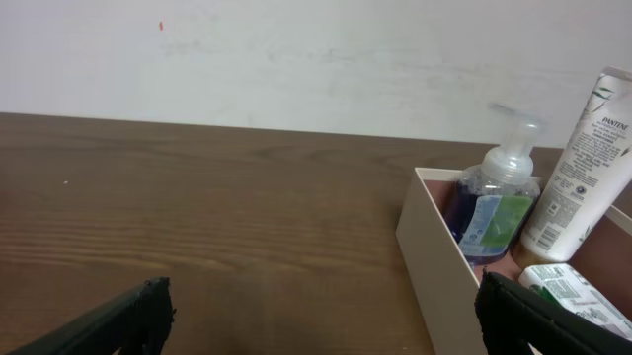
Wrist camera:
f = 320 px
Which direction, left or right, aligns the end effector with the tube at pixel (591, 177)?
right
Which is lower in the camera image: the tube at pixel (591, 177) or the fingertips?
the fingertips
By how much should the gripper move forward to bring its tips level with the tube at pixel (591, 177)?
18.4 centimetres
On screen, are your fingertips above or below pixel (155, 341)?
above
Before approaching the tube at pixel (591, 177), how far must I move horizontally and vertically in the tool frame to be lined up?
right by 24.3 centimetres, down by 5.1 centimetres
